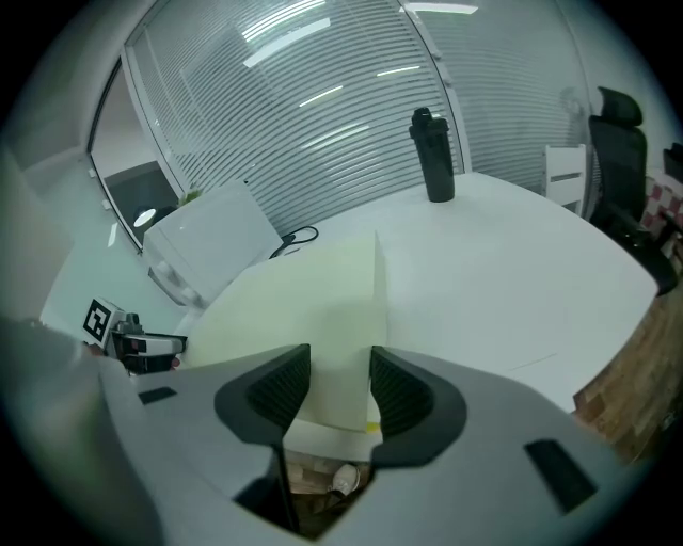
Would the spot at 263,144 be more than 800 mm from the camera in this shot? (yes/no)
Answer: no
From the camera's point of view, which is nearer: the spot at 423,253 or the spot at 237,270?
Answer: the spot at 423,253
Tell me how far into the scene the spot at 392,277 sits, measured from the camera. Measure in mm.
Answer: 232 mm
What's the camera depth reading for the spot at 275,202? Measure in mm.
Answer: 569 mm
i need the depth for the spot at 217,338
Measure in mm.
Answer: 168 mm
